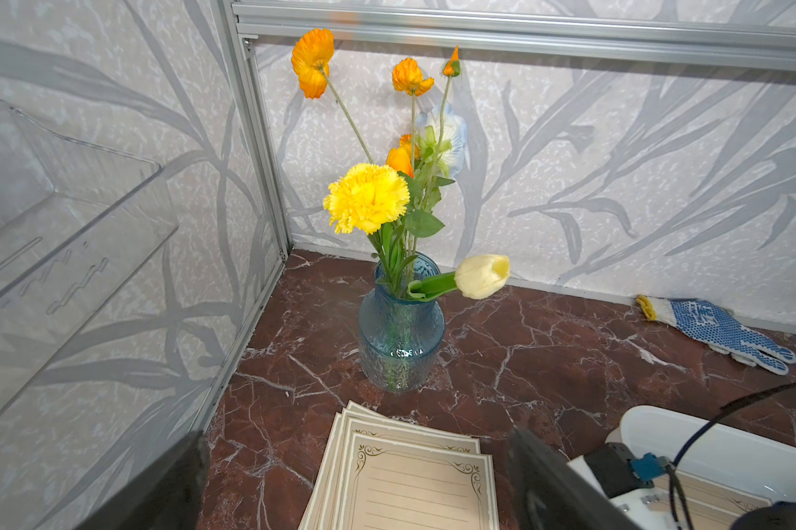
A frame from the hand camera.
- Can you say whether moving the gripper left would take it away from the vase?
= yes
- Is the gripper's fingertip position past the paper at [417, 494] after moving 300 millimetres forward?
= yes
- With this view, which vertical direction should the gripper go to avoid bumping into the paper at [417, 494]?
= up
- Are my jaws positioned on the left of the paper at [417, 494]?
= yes
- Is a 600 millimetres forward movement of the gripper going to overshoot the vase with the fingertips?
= yes
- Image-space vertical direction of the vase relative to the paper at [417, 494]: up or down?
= up
